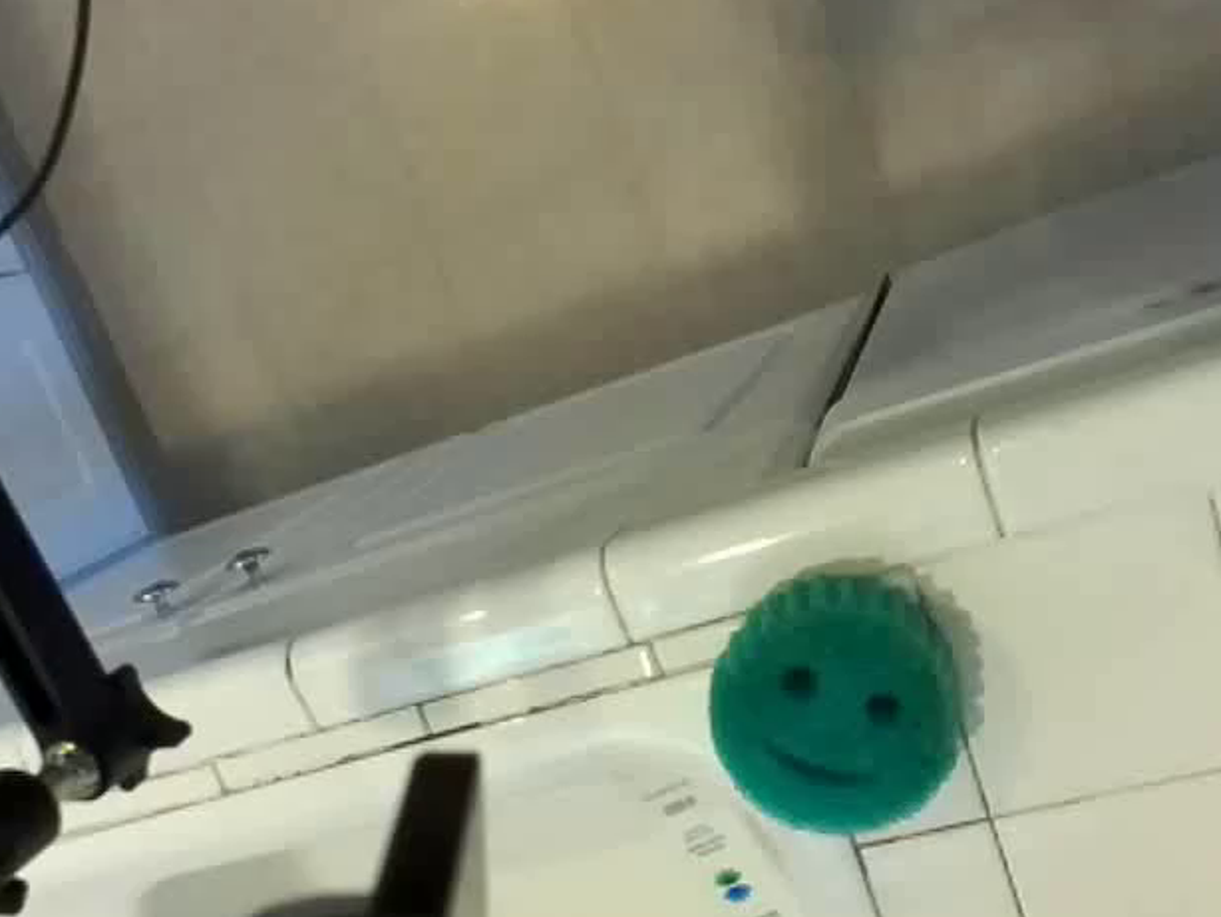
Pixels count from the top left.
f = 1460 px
Q1. Would panning the wrist camera slightly right bring the green sponge @ (836, 715) nearer the image centre?
A1. Yes

Q2. Suppose the green sponge @ (836, 715) gets bumped rightward in the photo. Does that move it toward the centre?
A2. No

